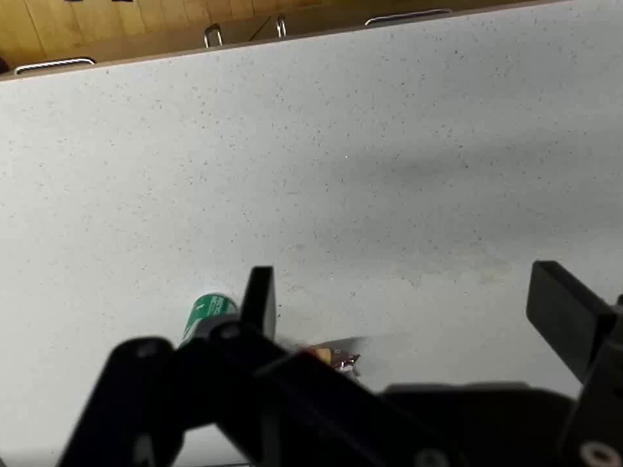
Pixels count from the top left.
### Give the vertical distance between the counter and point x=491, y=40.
Approximately 0.0 centimetres.

